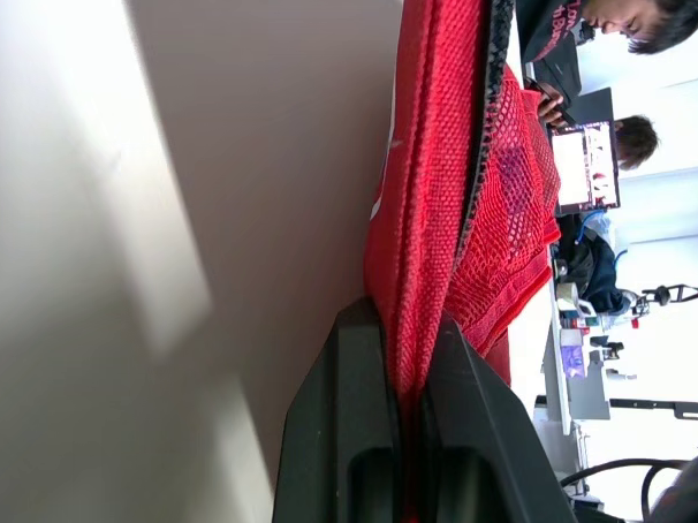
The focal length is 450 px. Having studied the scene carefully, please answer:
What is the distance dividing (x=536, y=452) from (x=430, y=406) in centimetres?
1.5

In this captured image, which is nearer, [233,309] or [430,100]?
[430,100]

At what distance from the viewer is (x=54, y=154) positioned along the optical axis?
0.231 feet

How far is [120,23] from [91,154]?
0.085 feet

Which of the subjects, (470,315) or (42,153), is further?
(470,315)

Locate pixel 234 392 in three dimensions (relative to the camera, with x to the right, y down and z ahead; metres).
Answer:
(-0.022, 0.025, 0.087)

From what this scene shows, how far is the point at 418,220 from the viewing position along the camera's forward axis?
6.4 centimetres

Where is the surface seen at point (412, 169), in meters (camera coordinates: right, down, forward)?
(0.009, -0.013, 0.064)

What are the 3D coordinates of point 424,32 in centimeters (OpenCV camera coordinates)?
(1.0, -3.2, 6.3)

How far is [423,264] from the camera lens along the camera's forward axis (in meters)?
0.066

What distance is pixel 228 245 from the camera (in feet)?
0.301

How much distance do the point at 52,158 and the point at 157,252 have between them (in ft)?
0.071

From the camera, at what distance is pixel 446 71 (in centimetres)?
6.4

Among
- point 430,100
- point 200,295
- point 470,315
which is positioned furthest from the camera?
point 470,315

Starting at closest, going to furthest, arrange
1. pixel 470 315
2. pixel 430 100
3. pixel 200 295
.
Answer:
pixel 430 100, pixel 200 295, pixel 470 315

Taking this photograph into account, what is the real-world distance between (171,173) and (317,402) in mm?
52

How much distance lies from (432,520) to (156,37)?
0.313 feet

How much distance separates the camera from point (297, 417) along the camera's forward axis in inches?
2.42

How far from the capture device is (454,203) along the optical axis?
6.7 cm

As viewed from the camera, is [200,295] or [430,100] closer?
[430,100]

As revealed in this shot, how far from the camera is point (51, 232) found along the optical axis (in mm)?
69

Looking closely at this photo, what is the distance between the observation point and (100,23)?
0.256 feet
